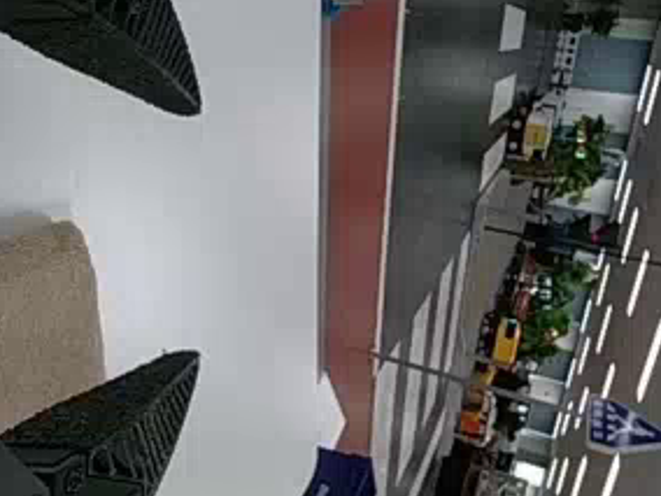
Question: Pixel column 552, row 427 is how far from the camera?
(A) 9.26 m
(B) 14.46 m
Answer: (A)

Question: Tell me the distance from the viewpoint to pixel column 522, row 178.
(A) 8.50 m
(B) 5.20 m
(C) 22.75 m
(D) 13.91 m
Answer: (A)

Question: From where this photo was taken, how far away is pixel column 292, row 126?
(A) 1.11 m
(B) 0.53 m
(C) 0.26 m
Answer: (B)

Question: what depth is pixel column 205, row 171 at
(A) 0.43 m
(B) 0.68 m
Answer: (A)

